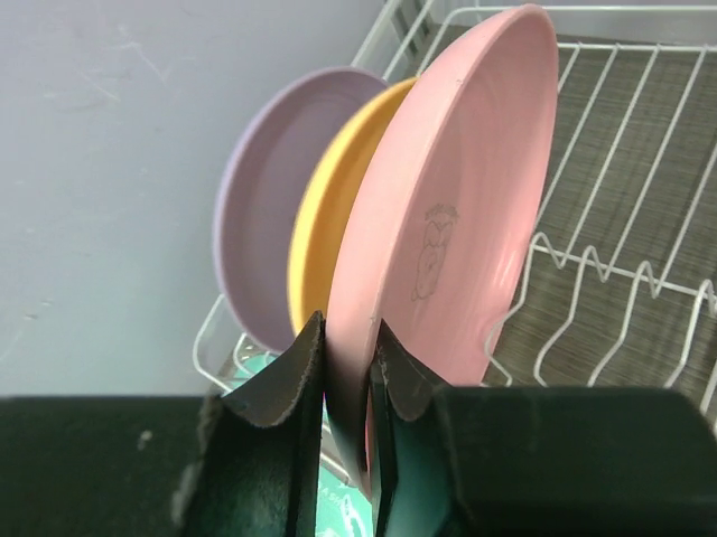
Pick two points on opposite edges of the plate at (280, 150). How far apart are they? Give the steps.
Actual size ≈ 15.3 cm
Edges: (236, 316), (327, 70)
Size in the image = √((327 - 236)² + (316 - 70)²) = 262 px
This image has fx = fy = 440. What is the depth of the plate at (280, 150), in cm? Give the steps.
Depth = focal length · actual size / size in the image = 440 · 15.3 / 262 = 25.7 cm
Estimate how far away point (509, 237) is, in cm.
24.9
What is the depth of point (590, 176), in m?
0.343
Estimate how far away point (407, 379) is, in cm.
9.0
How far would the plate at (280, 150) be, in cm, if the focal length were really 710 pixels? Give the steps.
Depth = focal length · actual size / size in the image = 710 · 15.3 / 262 = 41.5 cm
